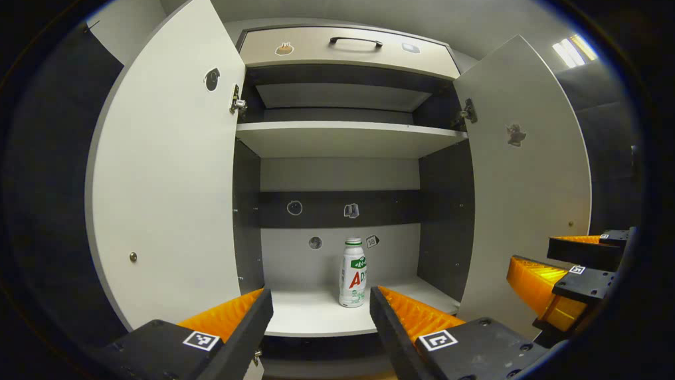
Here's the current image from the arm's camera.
<question>In this picture, how far from the camera is the dark handle at x=355, y=40? Roughly is fine.</question>
<answer>Approx. 36 cm.</answer>
<question>What's the camera's distance to the surface at x=475, y=173? Roughly is fine.</question>
<answer>Approx. 37 cm.</answer>
<question>Tell me the distance from the viewpoint to the small white bottle at x=353, y=274. Roughly is fine.</question>
<answer>Approx. 44 cm.</answer>
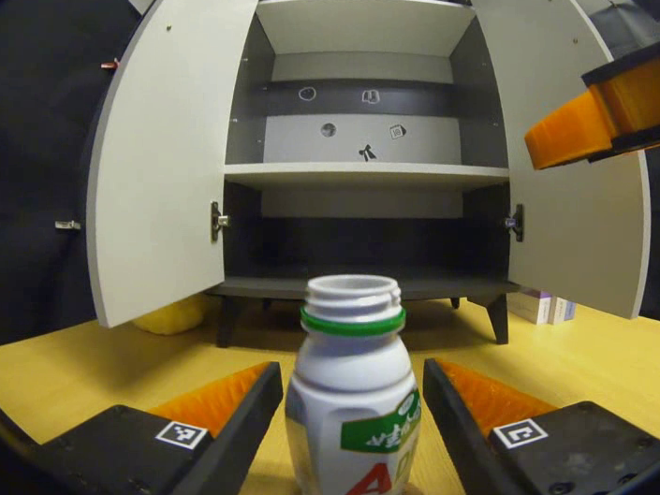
<question>In this picture, how far from the camera is the bottle at x=353, y=407? Roughly is fine.</question>
<answer>Approx. 10 cm.</answer>
<question>What's the camera's distance to the surface at x=460, y=273? Roughly is fine.</question>
<answer>Approx. 53 cm.</answer>
<question>Tell me the distance from the viewpoint to the surface at x=496, y=79. Roughly is fine.</question>
<answer>Approx. 39 cm.</answer>
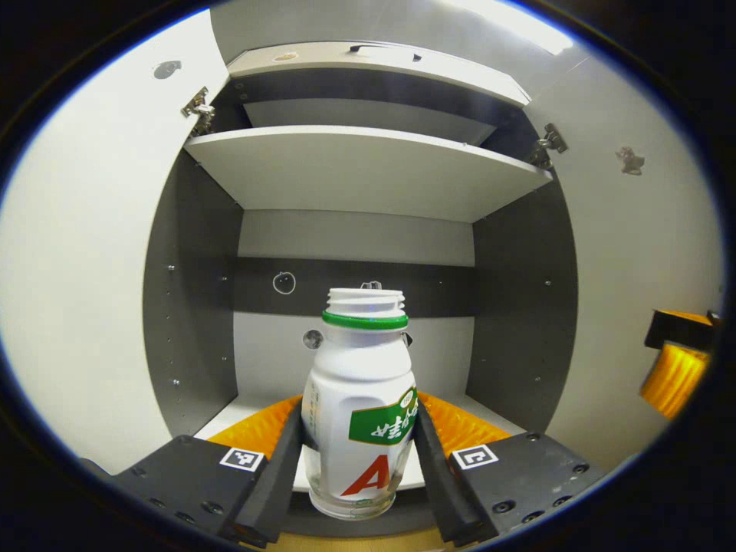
<question>In this picture, how far from the camera is the white bottle at x=357, y=406? Roughly is fine.</question>
<answer>Approx. 9 cm.</answer>
<question>What's the camera's distance to the surface at x=376, y=285? Roughly is fine.</question>
<answer>Approx. 45 cm.</answer>
<question>Tell me the distance from the viewpoint to the surface at x=312, y=114. Roughly is fine.</question>
<answer>Approx. 35 cm.</answer>
